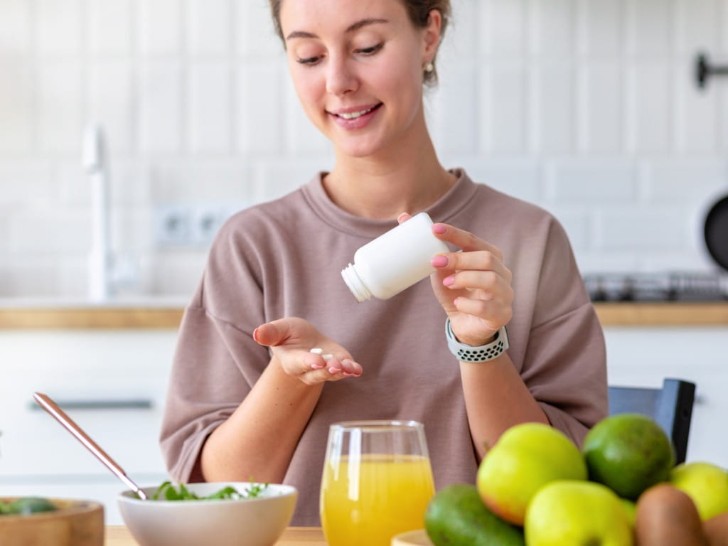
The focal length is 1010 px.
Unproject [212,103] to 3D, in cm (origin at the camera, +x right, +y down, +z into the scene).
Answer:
(-45, -50, 297)

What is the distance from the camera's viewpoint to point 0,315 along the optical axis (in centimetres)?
224

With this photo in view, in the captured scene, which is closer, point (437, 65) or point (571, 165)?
point (437, 65)

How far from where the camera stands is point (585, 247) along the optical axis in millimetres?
2957

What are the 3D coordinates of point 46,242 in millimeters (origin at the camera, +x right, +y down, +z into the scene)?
(-931, -91, 2973)

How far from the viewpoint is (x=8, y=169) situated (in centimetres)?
297

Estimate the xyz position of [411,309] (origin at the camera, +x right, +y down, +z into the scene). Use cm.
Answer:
(7, 5, 144)

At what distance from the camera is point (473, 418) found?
128 centimetres

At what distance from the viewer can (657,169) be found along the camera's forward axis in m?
2.96

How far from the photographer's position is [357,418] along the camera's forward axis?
4.53 feet

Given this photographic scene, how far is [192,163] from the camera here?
9.71 feet

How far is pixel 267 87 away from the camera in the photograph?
2.97 meters

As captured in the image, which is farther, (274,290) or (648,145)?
(648,145)

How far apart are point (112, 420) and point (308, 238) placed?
97cm

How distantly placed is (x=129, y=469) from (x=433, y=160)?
110 cm

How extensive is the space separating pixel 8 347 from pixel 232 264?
102cm

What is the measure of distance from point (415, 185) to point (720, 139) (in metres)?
1.74

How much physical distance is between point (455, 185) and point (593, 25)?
5.42ft

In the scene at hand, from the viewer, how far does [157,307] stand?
2268 millimetres

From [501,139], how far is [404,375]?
1.69 meters

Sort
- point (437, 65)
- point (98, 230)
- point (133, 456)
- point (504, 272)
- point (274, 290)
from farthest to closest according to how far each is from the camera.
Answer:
point (98, 230) > point (133, 456) > point (437, 65) > point (274, 290) > point (504, 272)

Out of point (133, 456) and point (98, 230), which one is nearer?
point (133, 456)

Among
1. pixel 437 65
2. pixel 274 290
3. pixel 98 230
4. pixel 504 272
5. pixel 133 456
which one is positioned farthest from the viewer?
pixel 98 230
